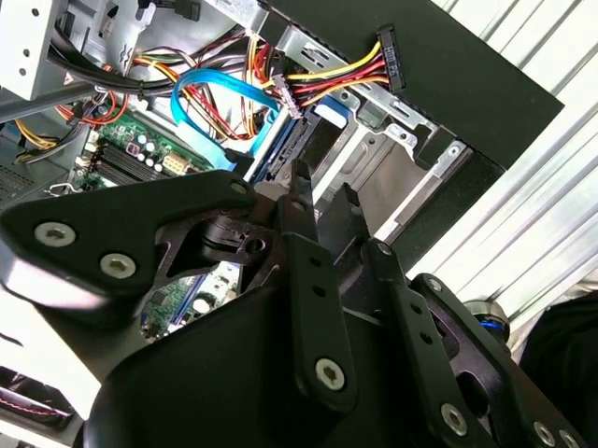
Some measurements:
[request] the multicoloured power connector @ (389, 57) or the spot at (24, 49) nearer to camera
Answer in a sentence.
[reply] Depth-wise, of the multicoloured power connector @ (389, 57) and the spot at (24, 49), the nearer is the multicoloured power connector @ (389, 57).
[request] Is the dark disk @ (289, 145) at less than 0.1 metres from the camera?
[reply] No
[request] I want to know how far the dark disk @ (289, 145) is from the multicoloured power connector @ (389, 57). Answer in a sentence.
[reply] The actual distance between the dark disk @ (289, 145) and the multicoloured power connector @ (389, 57) is close to 0.075 metres.
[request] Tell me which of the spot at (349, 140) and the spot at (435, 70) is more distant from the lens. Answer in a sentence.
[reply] Comparing the spot at (349, 140) with the spot at (435, 70), the object at greater depth is the spot at (349, 140).
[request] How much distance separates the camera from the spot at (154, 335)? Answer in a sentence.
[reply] From the lens, the spot at (154, 335) is about 0.464 metres away.
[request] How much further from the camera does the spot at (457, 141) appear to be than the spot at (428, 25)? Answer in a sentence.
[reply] From the camera, the spot at (457, 141) is more distant than the spot at (428, 25) by 0.027 metres.
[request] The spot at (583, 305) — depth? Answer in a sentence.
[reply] The distance between the lens and the spot at (583, 305) is 0.609 metres.
